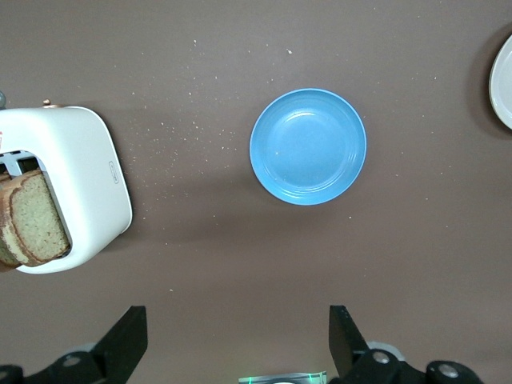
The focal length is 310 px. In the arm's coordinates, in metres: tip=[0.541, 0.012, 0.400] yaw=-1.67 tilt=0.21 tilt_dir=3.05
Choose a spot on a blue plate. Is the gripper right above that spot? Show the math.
Blue plate: pixel (308, 138)
Where the gripper would land: (251, 167)
Gap right in the picture ~ 0.098 m
Gap up in the picture ~ 0.046 m
Picture right, in the arm's axes = (cos(yaw), sin(yaw)) = (cos(-1.67), sin(-1.67)) = (-0.099, -0.995)
Picture up, in the arm's axes = (-sin(yaw), cos(yaw)) = (0.995, -0.099)
Move = gap right * picture right + gap up * picture up = 0.098 * (-0.099, -0.995) + 0.046 * (0.995, -0.099) = (0.036, -0.102) m
Target = tip + move = (0.541, 0.012) + (0.036, -0.102) = (0.577, -0.090) m
Length of the move = sqrt(0.036**2 + (-0.102)**2) = 0.108 m
Lined up (within 0.02 m)? 0.108 >= 0.02, so no
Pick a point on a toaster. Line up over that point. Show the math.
Toaster: pixel (62, 140)
Where the gripper would land: (251, 167)
Gap right in the picture ~ -0.240 m
Gap up in the picture ~ 0.063 m
Picture right, in the arm's axes = (cos(yaw), sin(yaw)) = (cos(-1.67), sin(-1.67)) = (-0.099, -0.995)
Picture up, in the arm's axes = (-sin(yaw), cos(yaw)) = (0.995, -0.099)
Move = gap right * picture right + gap up * picture up = -0.240 * (-0.099, -0.995) + 0.063 * (0.995, -0.099) = (0.086, 0.233) m
Target = tip + move = (0.541, 0.012) + (0.086, 0.233) = (0.627, 0.245) m
Length of the move = sqrt(0.086**2 + 0.233**2) = 0.248 m
Lined up before the move (within 0.02 m)? 0.248 >= 0.02, so no
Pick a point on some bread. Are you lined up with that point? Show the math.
Bread: pixel (33, 235)
Where the gripper would land: (251, 167)
Gap right in the picture ~ -0.254 m
Gap up in the picture ~ -0.038 m
Picture right, in the arm's axes = (cos(yaw), sin(yaw)) = (cos(-1.67), sin(-1.67)) = (-0.099, -0.995)
Picture up, in the arm's axes = (-sin(yaw), cos(yaw)) = (0.995, -0.099)
Move = gap right * picture right + gap up * picture up = -0.254 * (-0.099, -0.995) + (-0.038) * (0.995, -0.099) = (-0.013, 0.256) m
Target = tip + move = (0.541, 0.012) + (-0.013, 0.256) = (0.528, 0.268) m
Length of the move = sqrt((-0.013)**2 + 0.256**2) = 0.256 m
Lined up (within 0.02 m)? 0.256 >= 0.02, so no
